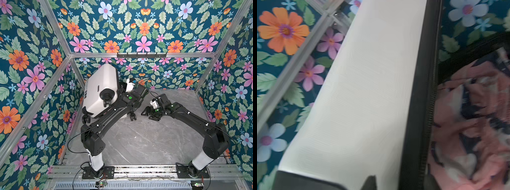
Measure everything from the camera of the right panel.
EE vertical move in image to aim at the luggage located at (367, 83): up
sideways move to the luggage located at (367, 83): left: 2.6 cm
